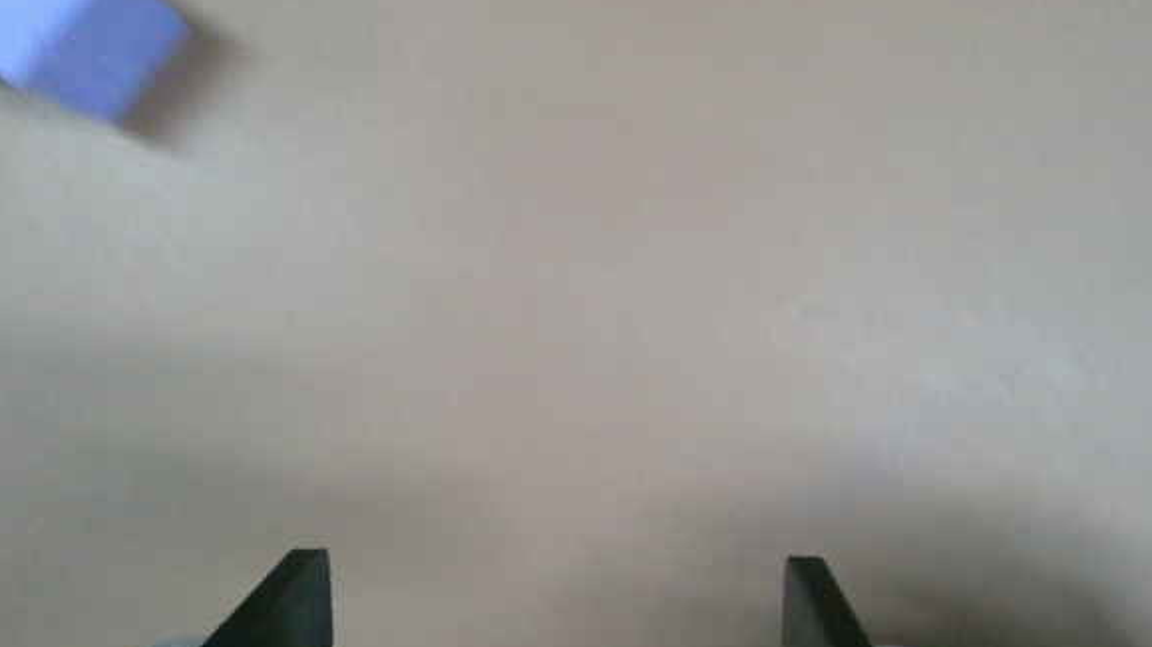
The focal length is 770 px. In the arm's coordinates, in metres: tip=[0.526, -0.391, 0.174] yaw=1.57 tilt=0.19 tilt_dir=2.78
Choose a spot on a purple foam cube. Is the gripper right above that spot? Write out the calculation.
Purple foam cube: at (64, 24)
Where the gripper would land: (559, 478)
Offset right in the picture: about -0.184 m
Offset up in the picture: about 0.181 m
Picture right, in the arm's axes = (cos(yaw), sin(yaw)) = (cos(1.57), sin(1.57)) = (0.001, 1.000)
Picture up, in the arm's axes = (-sin(yaw), cos(yaw)) = (-1.000, 0.001)
Move = offset right * picture right + offset up * picture up = -0.184 * (0.001, 1.000) + 0.181 * (-1.000, 0.001) = (-0.181, -0.184) m
Goal = tip + move = (0.526, -0.391) + (-0.181, -0.184) = (0.345, -0.575) m
Distance to move = sqrt((-0.181)^2 + (-0.184)^2) = 0.258 m
Lined up (within 0.02 m)? 0.258 >= 0.02, so no
